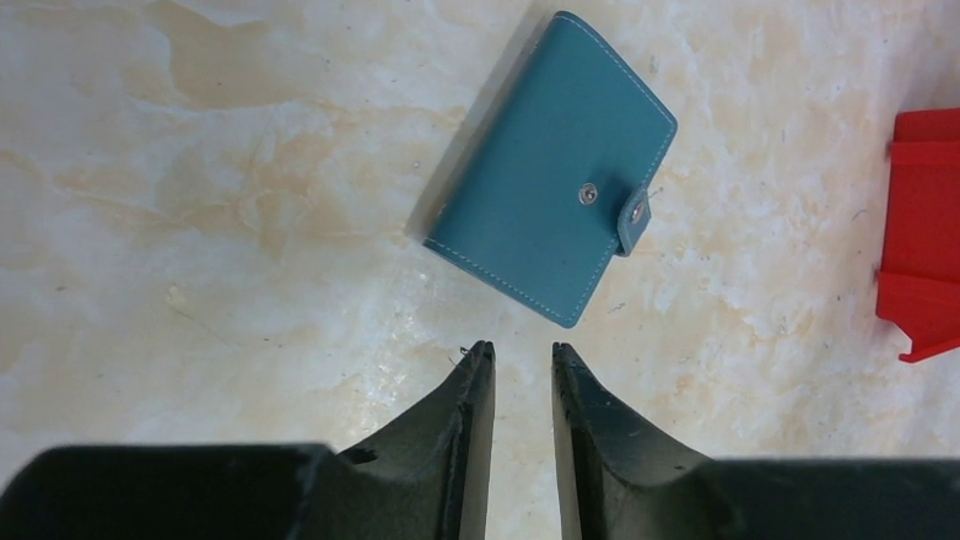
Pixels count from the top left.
<question>How far am I from the red plastic bin at (955, 275), measured at the fingertips? Tell me briefly.</question>
<answer>Around 33.8 centimetres to the red plastic bin at (955, 275).</answer>
<question>how far is the hand from the teal card holder at (546, 208) at the finger tips
Tell me briefly.</question>
<answer>That's about 7.8 centimetres.</answer>
